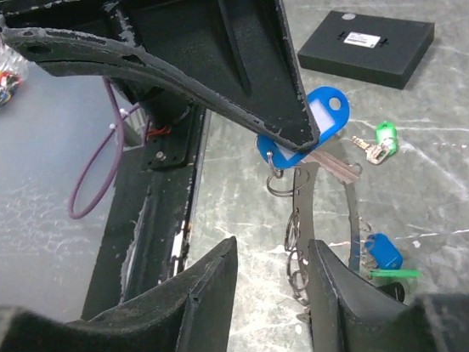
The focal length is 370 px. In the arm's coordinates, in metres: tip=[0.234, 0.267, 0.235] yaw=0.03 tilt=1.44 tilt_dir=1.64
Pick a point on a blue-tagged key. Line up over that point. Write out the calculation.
Blue-tagged key: pixel (331, 118)
Going straight down, the gripper lands at: (347, 351)
Offset right in the image ≈ 0.028 m, ignoring height (the point only appears left of the landing spot because of the viewpoint)
Offset up in the image ≈ 0.061 m
Image right, in the arm's axes = (cos(yaw), sin(yaw)) = (cos(0.03), sin(0.03)) = (1.000, 0.030)
Image up, in the arm's axes = (-sin(yaw), cos(yaw)) = (-0.030, 1.000)
Move = offset right × image right + offset up × image up = 0.028 × (1.000, 0.030) + 0.061 × (-0.030, 1.000) = (0.026, 0.062) m
New position = tip + move = (0.234, 0.267) + (0.026, 0.062) = (0.260, 0.329) m
Length of the move = √(0.026² + 0.062²) = 0.067 m
Lined up before the move (within 0.02 m)? 0.067 ≥ 0.02, so no
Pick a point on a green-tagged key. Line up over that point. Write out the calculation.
Green-tagged key: pixel (387, 133)
Going straight down, the gripper lands at: (347, 351)
Offset right in the image ≈ 0.067 m
Offset up in the image ≈ 0.239 m
Image right, in the arm's axes = (cos(yaw), sin(yaw)) = (cos(0.03), sin(0.03)) = (1.000, 0.030)
Image up, in the arm's axes = (-sin(yaw), cos(yaw)) = (-0.030, 1.000)
Move = offset right × image right + offset up × image up = 0.067 × (1.000, 0.030) + 0.239 × (-0.030, 1.000) = (0.060, 0.241) m
New position = tip + move = (0.234, 0.267) + (0.060, 0.241) = (0.294, 0.508) m
Length of the move = √(0.060² + 0.241²) = 0.248 m
Lined up before the move (within 0.02 m)? 0.248 ≥ 0.02, so no
